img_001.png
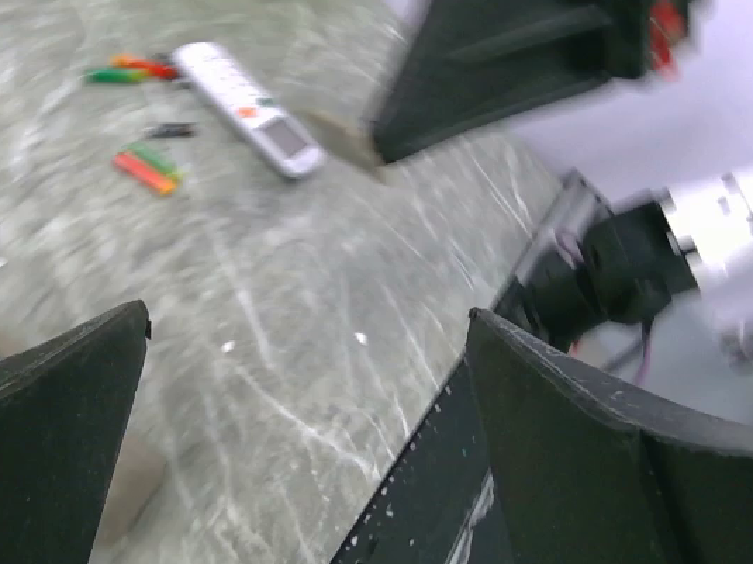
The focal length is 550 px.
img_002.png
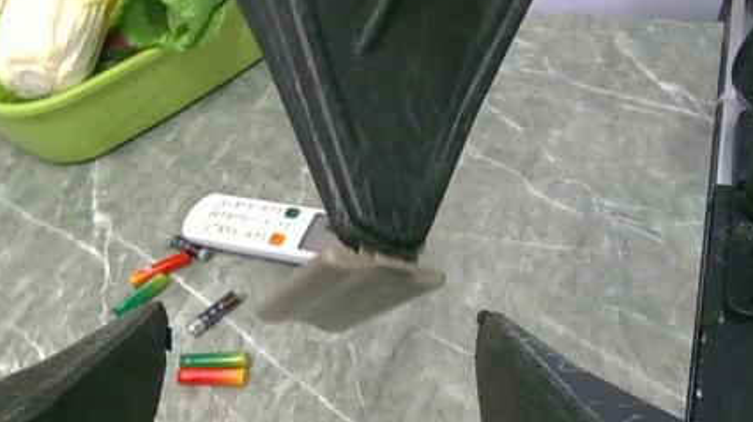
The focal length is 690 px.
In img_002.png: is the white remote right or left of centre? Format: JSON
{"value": "left"}

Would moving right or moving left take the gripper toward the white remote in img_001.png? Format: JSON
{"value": "left"}

